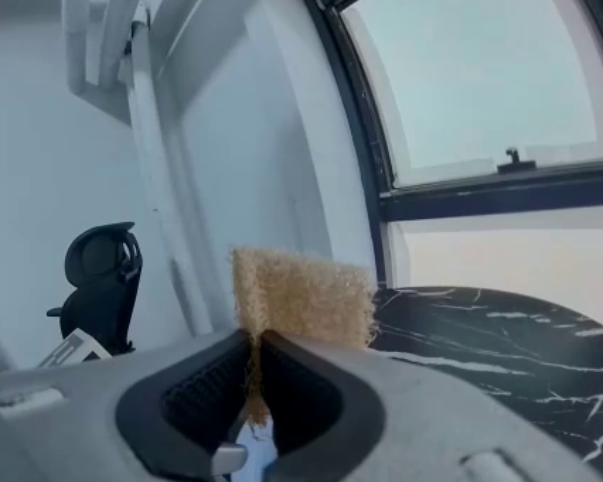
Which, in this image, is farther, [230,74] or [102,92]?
[102,92]

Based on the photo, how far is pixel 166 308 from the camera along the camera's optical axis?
0.932 meters

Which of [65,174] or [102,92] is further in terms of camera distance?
[102,92]

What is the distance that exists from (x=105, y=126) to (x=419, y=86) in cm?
155.6

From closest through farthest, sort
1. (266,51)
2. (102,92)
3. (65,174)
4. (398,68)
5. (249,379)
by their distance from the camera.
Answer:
(249,379), (266,51), (398,68), (65,174), (102,92)

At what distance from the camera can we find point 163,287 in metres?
0.920

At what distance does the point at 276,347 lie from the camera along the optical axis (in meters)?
0.091

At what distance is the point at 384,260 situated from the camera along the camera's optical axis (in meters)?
0.747

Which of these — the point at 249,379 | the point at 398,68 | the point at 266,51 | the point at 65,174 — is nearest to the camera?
the point at 249,379

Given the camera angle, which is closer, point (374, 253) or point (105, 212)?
point (374, 253)

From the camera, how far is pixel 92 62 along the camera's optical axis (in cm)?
59.0

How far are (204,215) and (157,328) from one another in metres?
0.645

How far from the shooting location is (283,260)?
0.361 ft

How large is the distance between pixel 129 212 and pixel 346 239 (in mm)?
1156

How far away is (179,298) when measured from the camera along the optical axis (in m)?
0.932

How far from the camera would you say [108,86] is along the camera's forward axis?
2.548 feet

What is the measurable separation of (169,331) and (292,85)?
1191mm

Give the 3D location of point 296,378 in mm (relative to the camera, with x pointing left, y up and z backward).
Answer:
(0, -55, -80)

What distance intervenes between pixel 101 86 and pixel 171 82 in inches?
21.14

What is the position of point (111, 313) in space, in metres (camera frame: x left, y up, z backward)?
(0.617, -0.262, -0.528)

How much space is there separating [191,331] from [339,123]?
1145 mm

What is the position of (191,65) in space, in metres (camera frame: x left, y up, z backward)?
(0.462, 0.791, -0.690)

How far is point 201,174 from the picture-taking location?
0.894 meters
